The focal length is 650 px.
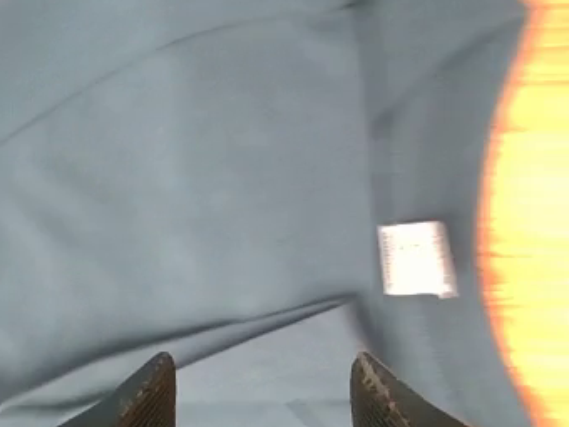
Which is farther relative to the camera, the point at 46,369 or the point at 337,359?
the point at 46,369

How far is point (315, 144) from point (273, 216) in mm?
32

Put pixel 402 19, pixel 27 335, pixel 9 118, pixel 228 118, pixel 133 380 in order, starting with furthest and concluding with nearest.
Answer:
1. pixel 27 335
2. pixel 9 118
3. pixel 228 118
4. pixel 402 19
5. pixel 133 380

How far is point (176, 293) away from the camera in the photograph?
0.271 m

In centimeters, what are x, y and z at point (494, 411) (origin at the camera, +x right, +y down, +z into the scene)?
(8.1, 7.6, 24.5)

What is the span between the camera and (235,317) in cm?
26.7

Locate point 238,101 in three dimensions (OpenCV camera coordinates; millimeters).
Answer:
(-17, -41, 248)

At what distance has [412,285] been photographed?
0.239 metres

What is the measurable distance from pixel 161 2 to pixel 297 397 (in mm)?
165

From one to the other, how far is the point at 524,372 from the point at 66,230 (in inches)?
7.69

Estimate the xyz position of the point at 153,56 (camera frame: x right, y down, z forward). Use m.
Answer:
(-0.050, -0.059, 0.252)

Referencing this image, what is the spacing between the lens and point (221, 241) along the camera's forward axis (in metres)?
0.261

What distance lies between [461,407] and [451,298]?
4.5 centimetres

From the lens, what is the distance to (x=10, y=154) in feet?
0.902

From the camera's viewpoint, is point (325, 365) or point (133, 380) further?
point (325, 365)

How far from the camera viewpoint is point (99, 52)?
0.256 metres

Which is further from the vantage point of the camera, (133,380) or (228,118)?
(228,118)

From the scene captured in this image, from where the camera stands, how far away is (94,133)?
26.4 centimetres

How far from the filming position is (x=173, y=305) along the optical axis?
27.3cm

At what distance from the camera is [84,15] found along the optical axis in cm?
25.5

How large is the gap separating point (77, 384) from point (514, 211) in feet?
0.674

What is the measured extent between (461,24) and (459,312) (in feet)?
0.331

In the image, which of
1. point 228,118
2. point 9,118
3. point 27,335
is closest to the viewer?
point 228,118
